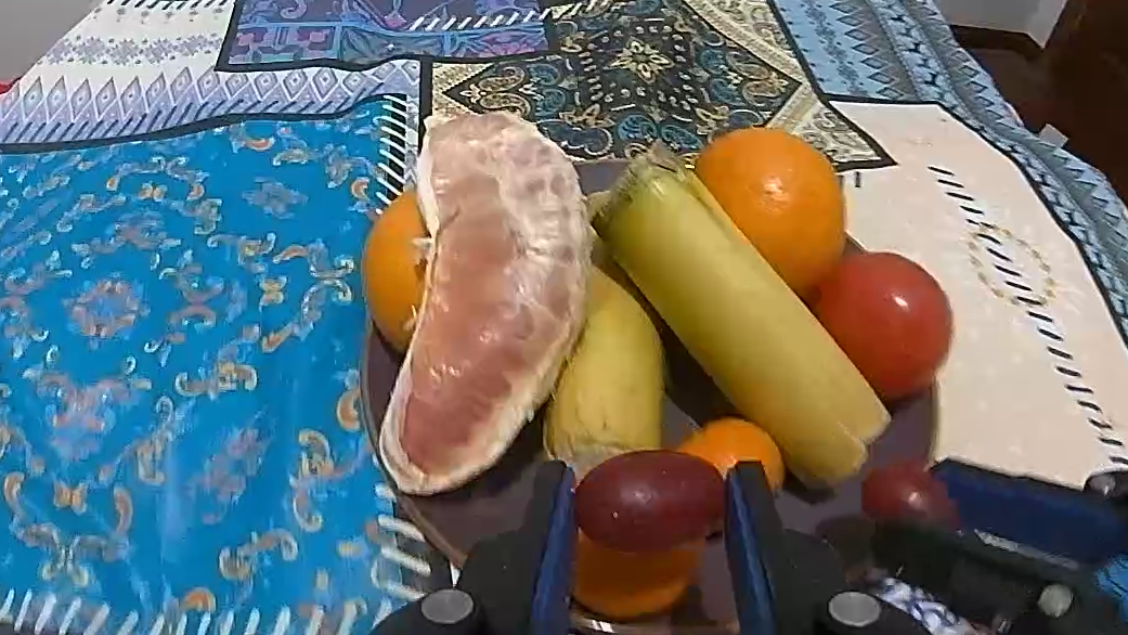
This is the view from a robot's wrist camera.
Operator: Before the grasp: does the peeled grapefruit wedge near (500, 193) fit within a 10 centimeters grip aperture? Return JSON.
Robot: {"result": true}
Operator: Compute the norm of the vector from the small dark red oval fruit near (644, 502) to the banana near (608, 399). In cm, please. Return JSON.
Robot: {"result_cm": 6.7}
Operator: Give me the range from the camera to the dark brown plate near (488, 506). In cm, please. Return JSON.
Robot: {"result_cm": 18.1}
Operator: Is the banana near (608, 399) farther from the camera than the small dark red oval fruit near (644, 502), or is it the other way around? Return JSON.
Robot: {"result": "banana"}
